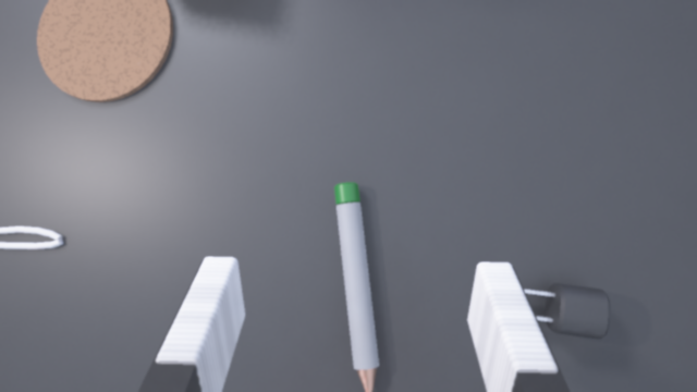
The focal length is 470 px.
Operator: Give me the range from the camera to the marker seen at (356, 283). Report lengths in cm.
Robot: ~25 cm
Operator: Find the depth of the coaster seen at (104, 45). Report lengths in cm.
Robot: ~30 cm
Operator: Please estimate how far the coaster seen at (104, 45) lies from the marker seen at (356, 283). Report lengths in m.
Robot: ~0.22 m
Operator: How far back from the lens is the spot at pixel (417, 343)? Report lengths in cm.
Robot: ~26 cm
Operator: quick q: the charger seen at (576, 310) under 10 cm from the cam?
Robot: no
